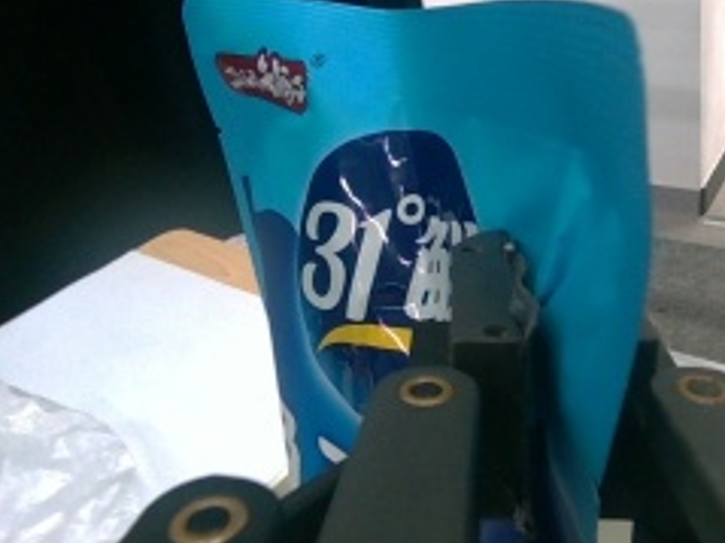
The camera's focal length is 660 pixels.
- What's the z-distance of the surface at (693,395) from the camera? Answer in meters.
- 0.066 m.
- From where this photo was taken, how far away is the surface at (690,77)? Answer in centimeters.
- 141.7 cm.
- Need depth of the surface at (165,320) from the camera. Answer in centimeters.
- 55.4 cm.
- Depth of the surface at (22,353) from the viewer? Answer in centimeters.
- 56.6 cm.
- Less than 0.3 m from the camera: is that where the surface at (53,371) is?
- Nope.
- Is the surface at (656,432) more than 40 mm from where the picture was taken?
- Yep.
